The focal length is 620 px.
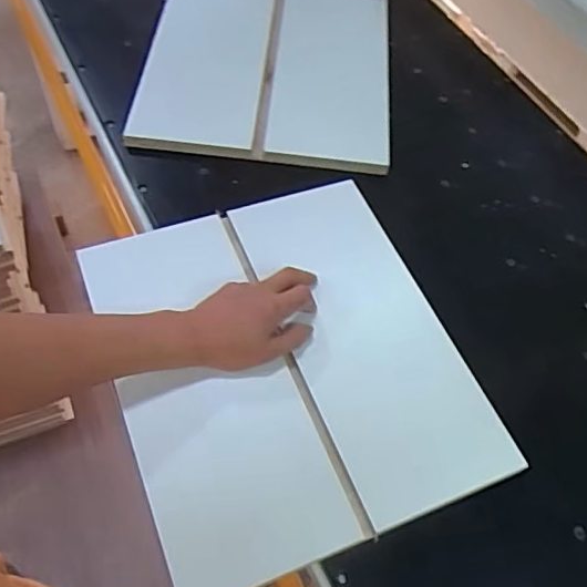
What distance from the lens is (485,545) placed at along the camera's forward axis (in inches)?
22.01

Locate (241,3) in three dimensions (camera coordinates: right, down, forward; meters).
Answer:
(-0.108, -0.607, 1.304)

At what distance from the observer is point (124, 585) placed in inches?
48.59

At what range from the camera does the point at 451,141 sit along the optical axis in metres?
0.874

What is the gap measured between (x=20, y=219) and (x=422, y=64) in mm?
1253

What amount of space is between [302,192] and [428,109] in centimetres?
29.0

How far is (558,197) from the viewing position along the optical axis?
813mm

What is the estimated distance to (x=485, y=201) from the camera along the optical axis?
0.810 meters

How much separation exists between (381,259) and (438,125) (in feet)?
1.035

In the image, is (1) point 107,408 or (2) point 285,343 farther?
(1) point 107,408

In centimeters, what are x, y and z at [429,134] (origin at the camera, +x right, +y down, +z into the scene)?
(19.7, -23.1, 89.8)

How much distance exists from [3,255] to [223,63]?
0.845 meters

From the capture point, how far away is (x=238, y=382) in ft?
2.007

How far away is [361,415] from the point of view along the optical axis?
1.982ft

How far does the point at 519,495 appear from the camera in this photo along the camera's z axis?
587 mm

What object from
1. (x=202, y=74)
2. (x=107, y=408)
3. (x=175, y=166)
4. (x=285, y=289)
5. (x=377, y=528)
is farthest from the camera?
(x=202, y=74)

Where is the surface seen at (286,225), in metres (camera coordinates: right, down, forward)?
(-0.008, -0.080, 0.728)

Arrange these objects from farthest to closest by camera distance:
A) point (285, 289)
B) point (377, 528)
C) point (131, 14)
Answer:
point (131, 14) → point (285, 289) → point (377, 528)

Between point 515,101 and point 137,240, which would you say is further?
point 515,101

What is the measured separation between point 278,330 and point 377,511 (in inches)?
7.62

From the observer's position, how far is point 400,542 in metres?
0.560

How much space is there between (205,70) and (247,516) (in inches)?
54.17

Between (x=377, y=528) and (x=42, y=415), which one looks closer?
(x=377, y=528)
